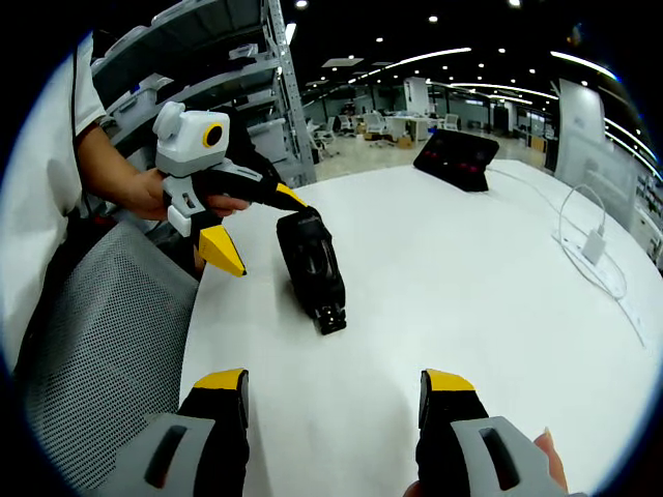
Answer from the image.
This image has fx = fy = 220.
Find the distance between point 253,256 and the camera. Close to 310 mm.
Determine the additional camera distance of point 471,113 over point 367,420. Just about 3556 mm.
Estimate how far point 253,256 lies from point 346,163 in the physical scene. I get 3097 mm.
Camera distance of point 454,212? 310 mm from the camera.
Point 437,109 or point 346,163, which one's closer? Point 346,163, by the look of it.
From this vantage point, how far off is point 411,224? It's about 301 mm away.
